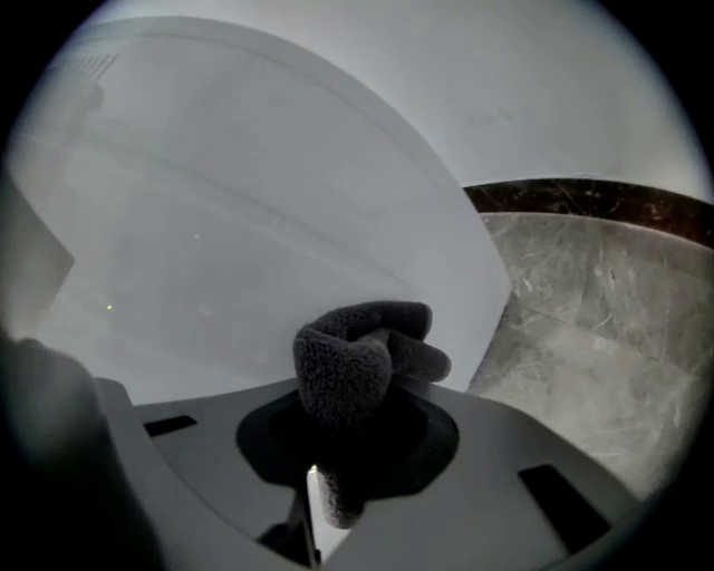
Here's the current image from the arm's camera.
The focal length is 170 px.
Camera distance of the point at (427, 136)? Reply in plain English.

Relative to the camera, the point at (427, 136) sits at a depth of 9.5 in.

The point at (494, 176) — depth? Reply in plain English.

The point at (494, 176) sits 9.3 in from the camera.

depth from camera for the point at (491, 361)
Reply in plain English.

From the look of it, the point at (491, 361) is 9.5 in from the camera.

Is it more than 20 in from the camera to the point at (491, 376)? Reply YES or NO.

NO

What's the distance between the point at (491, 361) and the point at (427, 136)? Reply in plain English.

From the point at (491, 361) to the point at (427, 136) it is 17.0 in.

